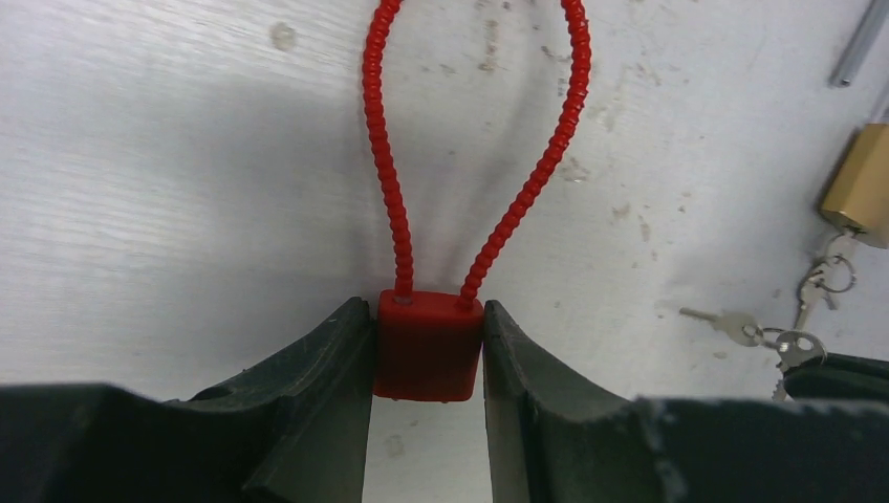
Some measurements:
**Question:** How far must the fingertips go to be at the small red padlock near (428, 351) in inches?
**Answer:** 0.6 inches

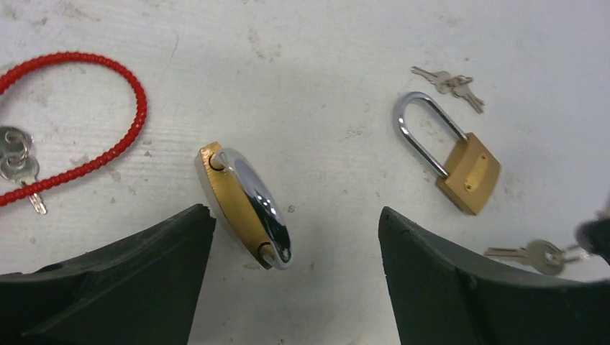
**Question:** How far must the fingertips go to be at the small padlock near (245, 208) in inches?
**Answer:** 0.9 inches

